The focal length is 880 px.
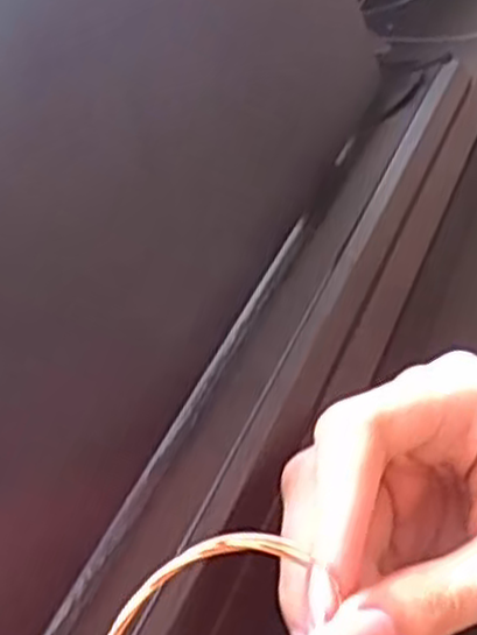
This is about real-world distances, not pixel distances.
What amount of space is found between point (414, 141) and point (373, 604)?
0.229 metres

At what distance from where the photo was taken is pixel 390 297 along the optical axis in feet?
1.060

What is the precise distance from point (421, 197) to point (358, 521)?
0.643 ft

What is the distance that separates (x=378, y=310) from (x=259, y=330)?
0.043 metres

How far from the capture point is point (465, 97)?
40.4cm

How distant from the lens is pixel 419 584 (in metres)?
0.201

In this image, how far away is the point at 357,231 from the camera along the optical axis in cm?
32.6

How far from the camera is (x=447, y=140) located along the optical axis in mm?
386

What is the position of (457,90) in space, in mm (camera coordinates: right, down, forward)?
(103, -106, 403)

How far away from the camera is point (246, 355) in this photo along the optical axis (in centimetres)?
30.2

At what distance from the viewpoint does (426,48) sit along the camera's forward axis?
0.427m

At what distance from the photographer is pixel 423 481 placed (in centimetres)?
24.8

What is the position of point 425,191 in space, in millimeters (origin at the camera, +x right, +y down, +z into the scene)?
(80, -53, 367)

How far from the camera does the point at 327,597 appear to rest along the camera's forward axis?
193 millimetres

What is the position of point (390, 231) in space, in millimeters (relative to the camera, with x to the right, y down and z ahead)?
(60, -33, 339)
